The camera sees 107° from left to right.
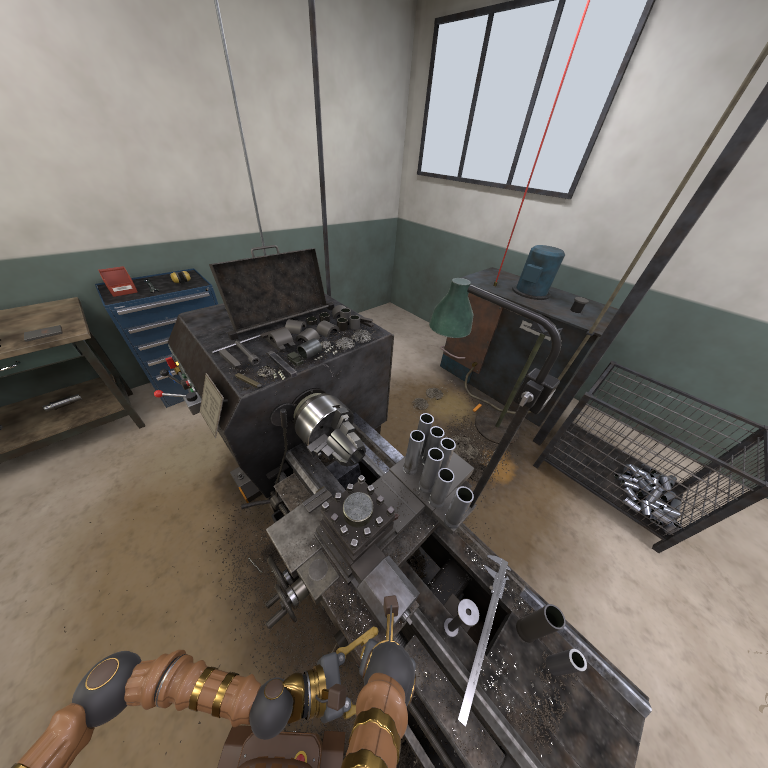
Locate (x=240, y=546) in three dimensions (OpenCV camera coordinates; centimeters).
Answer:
(-87.5, 99.1, 171.1)

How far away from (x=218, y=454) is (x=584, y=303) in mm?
3054

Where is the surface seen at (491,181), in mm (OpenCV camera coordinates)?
(1053, -1983, 2748)

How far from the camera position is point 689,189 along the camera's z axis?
1898 mm

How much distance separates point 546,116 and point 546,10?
613mm

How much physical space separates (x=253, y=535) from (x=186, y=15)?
3327 millimetres

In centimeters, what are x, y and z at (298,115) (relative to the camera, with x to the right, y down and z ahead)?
(-74.6, -234.1, 244.7)

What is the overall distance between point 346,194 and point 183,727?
13.305ft

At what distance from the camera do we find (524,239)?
2.75 meters

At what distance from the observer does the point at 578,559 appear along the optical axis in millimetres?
1788

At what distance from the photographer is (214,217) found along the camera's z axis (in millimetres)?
2415

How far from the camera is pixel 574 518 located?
1.99 m

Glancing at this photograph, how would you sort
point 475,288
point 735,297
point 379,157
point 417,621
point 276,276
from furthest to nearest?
point 379,157 > point 735,297 > point 276,276 > point 417,621 > point 475,288

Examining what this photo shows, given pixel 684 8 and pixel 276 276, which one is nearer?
pixel 276 276

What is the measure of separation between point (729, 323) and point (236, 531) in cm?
367.1

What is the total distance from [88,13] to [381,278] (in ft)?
10.06

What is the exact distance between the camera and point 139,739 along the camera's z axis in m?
1.15

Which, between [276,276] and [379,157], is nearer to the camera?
[276,276]

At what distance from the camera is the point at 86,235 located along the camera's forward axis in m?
1.98

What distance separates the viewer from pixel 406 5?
2571mm

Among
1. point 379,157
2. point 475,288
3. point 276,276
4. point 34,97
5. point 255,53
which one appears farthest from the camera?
point 379,157

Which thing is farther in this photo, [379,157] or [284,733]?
[379,157]

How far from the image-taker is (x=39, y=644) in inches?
52.59
